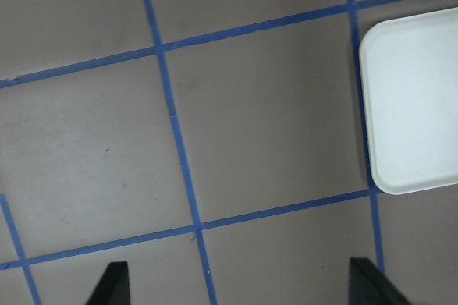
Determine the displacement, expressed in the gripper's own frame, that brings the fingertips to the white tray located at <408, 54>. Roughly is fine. right by 23 centimeters, then up by 13 centimeters, then forward by 31 centimeters
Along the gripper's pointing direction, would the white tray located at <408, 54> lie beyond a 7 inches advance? yes
